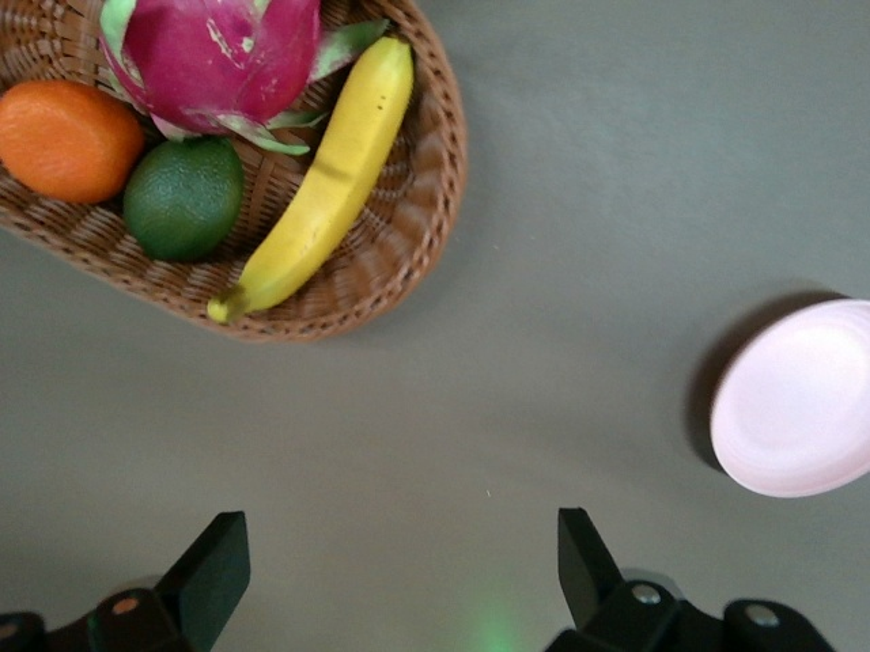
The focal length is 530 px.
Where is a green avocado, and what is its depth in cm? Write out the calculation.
Pixel: (184, 196)
Edge pixels: (123, 199), (242, 199)
Apparent size = 242 - 123 = 119 px
True size ~ 6.9 cm
Depth = focal length * true size / apparent size = 530 * 6.9 / 119 = 30.7 cm
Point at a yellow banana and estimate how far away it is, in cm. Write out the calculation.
Pixel: (331, 185)
Edge pixels: (250, 313), (411, 51)
Apparent size = sqrt((411 - 250)**2 + (313 - 51)**2) = 308 px
True size ~ 18.3 cm
Depth = focal length * true size / apparent size = 530 * 18.3 / 308 = 31.5 cm
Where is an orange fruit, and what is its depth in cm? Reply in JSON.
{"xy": [65, 139], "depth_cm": 28.8}
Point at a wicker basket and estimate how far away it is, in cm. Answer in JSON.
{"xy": [423, 205], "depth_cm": 34.3}
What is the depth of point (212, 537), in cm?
13.1
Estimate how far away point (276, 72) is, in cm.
26.4
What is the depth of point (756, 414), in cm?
47.9
